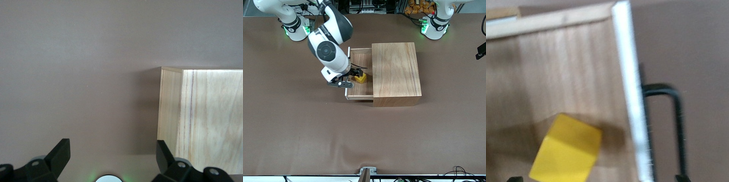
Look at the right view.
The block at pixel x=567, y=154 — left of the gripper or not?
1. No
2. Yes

2

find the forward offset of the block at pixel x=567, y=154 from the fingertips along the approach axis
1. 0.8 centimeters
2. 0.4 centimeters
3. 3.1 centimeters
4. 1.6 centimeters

3

